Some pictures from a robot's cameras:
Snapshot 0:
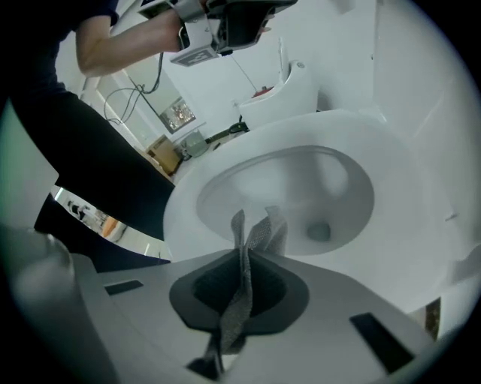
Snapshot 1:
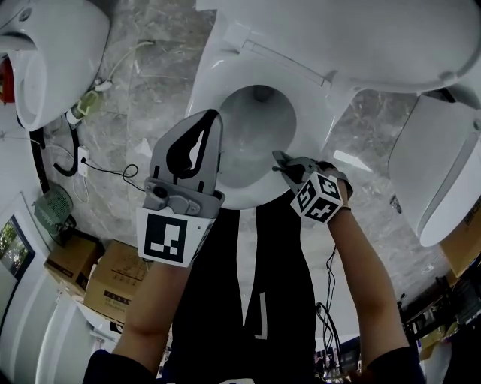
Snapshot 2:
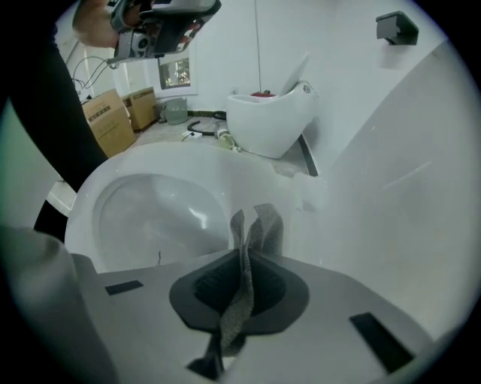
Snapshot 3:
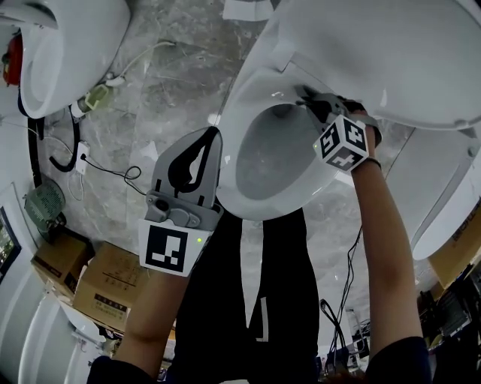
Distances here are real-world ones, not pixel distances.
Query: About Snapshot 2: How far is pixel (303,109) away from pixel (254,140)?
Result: That's roughly 430 mm.
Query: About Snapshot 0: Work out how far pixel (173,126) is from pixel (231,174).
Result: My estimate is 2383 mm.
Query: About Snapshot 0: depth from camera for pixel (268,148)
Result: It's 252 mm away.
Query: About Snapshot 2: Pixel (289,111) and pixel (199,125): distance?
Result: Around 1209 mm, point to point.
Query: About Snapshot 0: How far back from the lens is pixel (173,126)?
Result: 1851 mm, roughly.
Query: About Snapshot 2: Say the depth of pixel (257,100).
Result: It's 886 mm away.
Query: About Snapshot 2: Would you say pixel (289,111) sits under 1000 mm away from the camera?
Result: yes
